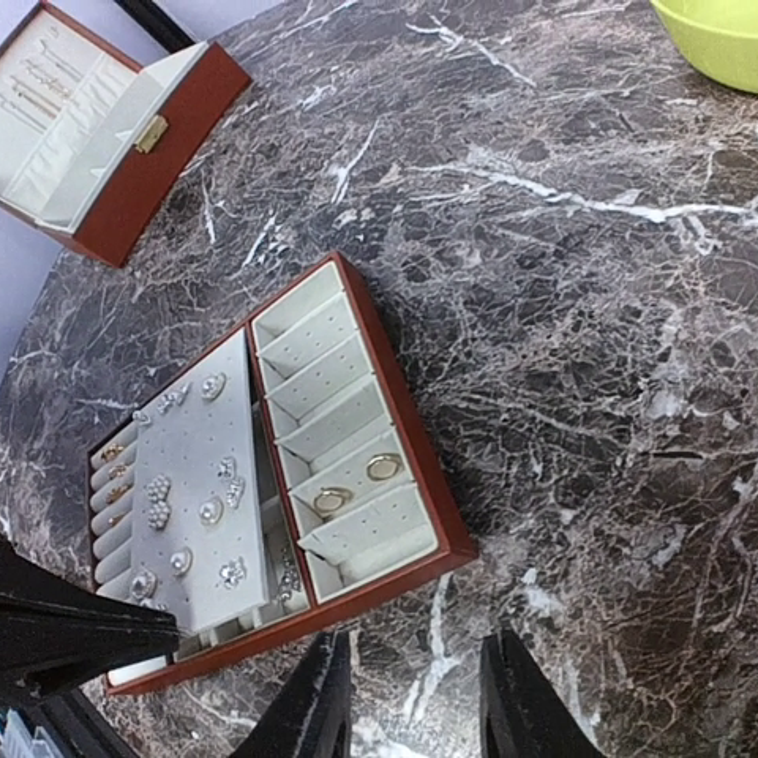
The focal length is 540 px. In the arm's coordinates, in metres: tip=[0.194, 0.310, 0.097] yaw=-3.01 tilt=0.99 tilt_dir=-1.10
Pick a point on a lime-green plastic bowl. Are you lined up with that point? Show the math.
Lime-green plastic bowl: pixel (755, 46)
Going straight down, the gripper lands at: (538, 639)
Gap right in the picture ≈ 0.133 m
Gap up in the picture ≈ 0.193 m
Picture right, in the arm's axes = (cos(yaw), sin(yaw)) = (cos(-3.01), sin(-3.01)) = (-0.991, -0.131)
Picture up, in the arm's axes = (-sin(yaw), cos(yaw)) = (0.131, -0.991)
Move = gap right × picture right + gap up × picture up = 0.133 × (-0.991, -0.131) + 0.193 × (0.131, -0.991) = (-0.107, -0.209) m
New position = tip + move = (0.194, 0.310) + (-0.107, -0.209) = (0.087, 0.101) m
Length of the move = √((-0.107)² + (-0.209)²) = 0.235 m
Lined up (within 0.02 m)? 0.235 ≥ 0.02, so no
